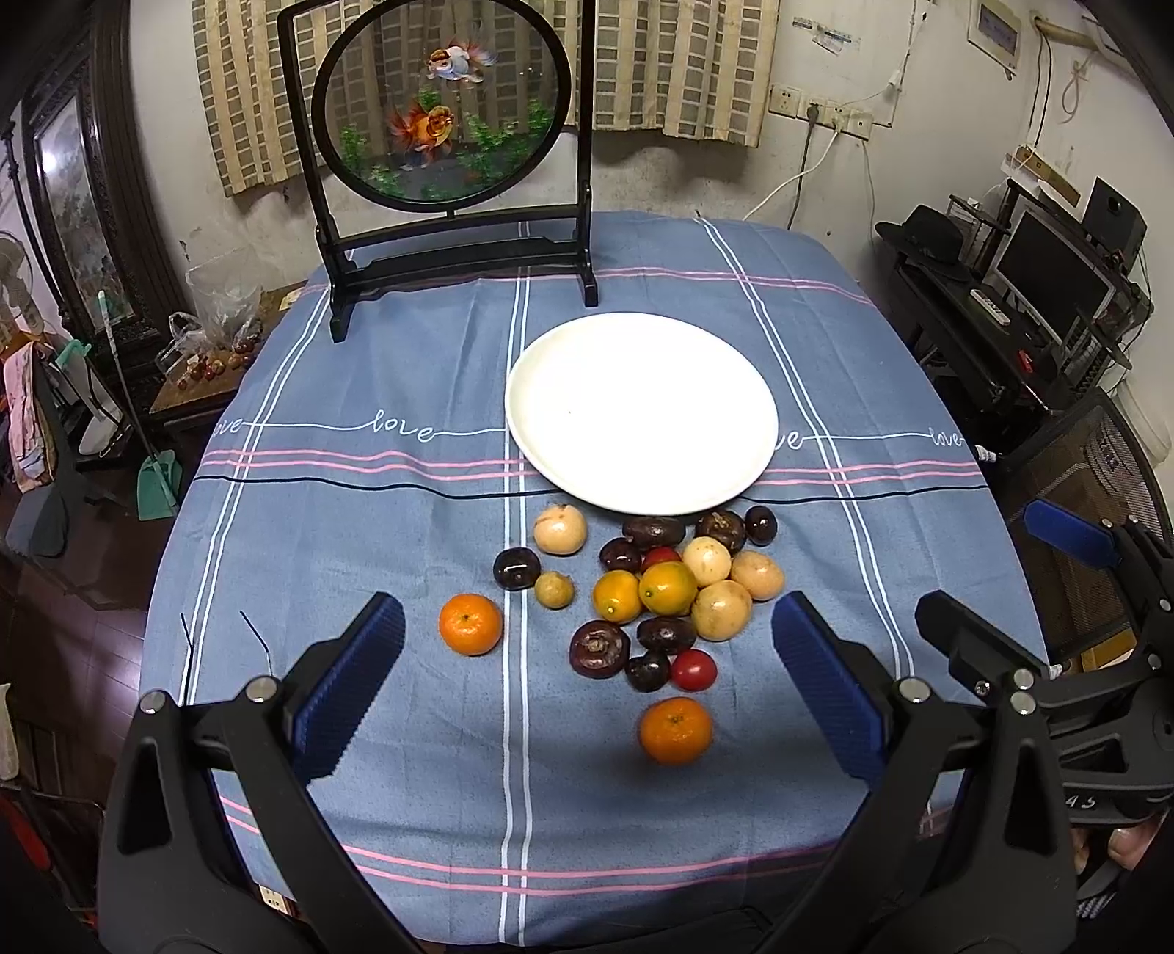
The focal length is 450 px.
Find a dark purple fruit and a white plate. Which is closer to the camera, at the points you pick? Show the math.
Dark purple fruit: at (601, 647), depth: about 29.2 cm
White plate: at (637, 412), depth: about 43.6 cm
Depths: 29.2 < 43.6
Answer: dark purple fruit
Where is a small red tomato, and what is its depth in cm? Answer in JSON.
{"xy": [695, 671], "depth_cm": 27.7}
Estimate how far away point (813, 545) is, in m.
0.354
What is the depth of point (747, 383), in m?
0.441
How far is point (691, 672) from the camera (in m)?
0.277
